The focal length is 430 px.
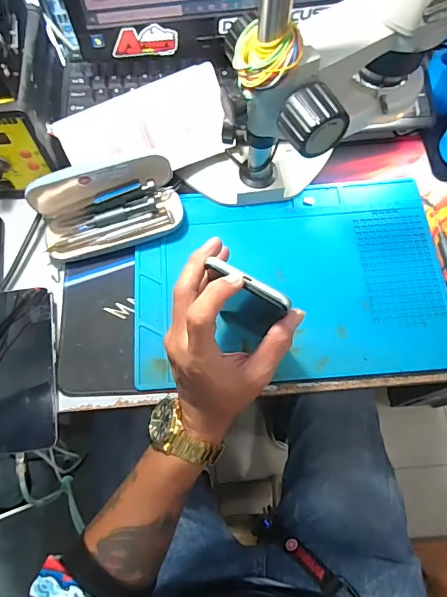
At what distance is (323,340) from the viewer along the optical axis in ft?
1.503

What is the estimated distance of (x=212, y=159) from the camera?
1.672 ft

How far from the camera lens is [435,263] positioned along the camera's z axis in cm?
48.5

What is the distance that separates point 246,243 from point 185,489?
26.3cm

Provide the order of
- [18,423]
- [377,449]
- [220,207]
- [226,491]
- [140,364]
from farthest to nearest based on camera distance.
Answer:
[226,491]
[18,423]
[377,449]
[220,207]
[140,364]

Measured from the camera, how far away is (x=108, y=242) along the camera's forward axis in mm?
496

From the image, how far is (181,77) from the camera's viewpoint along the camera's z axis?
45.5 centimetres

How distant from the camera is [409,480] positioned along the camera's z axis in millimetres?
1082

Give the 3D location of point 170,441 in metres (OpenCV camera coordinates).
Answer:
(-0.045, 0.121, 0.365)

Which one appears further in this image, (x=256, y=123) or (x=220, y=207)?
(x=220, y=207)

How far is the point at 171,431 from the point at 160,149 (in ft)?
1.024

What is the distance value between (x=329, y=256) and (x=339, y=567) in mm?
362

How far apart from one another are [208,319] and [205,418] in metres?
0.108

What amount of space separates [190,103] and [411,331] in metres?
0.344

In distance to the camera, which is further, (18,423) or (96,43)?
(18,423)

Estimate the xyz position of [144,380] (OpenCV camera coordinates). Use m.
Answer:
(-0.083, 0.085, 0.444)

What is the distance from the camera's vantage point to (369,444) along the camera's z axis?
1.888 feet

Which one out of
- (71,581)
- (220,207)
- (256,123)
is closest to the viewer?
(71,581)

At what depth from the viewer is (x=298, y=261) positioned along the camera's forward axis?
0.485 meters

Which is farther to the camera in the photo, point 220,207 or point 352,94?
point 220,207

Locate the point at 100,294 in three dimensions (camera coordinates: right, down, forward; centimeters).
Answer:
(-14.0, -0.5, 48.0)

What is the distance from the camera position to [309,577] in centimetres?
50.5

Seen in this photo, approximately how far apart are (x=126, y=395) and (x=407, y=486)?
919 mm
